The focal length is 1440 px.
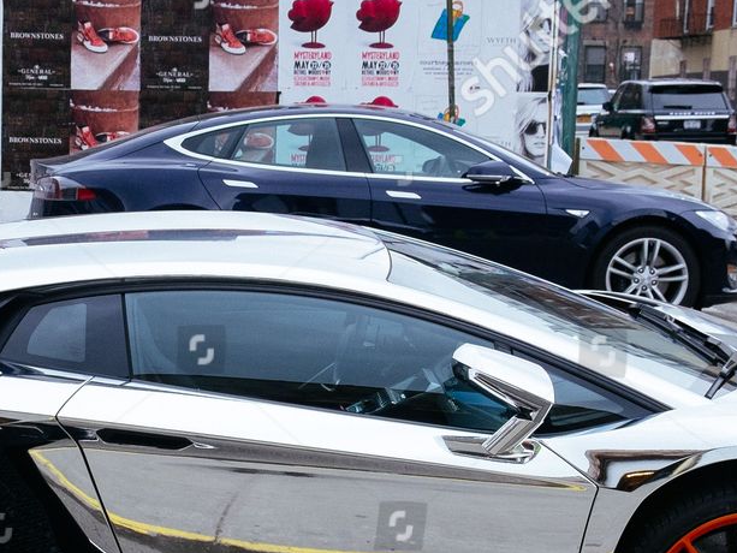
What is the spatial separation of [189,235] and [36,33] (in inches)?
448

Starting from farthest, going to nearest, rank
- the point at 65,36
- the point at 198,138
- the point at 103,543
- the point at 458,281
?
the point at 65,36 > the point at 198,138 > the point at 458,281 > the point at 103,543

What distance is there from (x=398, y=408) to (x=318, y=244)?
76 centimetres

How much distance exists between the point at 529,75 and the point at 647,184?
3021 millimetres

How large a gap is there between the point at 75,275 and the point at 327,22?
11990mm

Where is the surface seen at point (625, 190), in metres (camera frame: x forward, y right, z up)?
(10.52, 1.80, 0.60)

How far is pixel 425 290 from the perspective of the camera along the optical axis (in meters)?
4.12

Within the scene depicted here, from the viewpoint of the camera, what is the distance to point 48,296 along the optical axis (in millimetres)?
3910

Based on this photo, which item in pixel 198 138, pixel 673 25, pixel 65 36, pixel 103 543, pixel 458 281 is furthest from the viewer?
pixel 673 25

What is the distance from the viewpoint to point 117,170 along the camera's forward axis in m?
9.61

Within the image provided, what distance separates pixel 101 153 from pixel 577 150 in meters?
8.30

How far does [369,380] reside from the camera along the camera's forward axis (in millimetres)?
3920

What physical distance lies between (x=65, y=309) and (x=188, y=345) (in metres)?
0.35

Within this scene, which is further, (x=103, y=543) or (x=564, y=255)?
(x=564, y=255)

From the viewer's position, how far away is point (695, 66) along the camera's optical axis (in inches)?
2591

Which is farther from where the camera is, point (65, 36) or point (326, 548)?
point (65, 36)

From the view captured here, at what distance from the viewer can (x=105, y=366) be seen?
12.5 feet

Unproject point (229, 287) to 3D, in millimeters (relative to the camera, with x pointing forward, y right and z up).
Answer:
(3958, -385, -31)

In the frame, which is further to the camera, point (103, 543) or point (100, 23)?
point (100, 23)

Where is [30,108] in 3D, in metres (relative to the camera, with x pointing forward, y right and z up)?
(15.16, -3.60, 1.80)

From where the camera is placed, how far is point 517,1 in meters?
15.8

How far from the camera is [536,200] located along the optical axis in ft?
33.5

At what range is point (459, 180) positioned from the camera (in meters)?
10.1
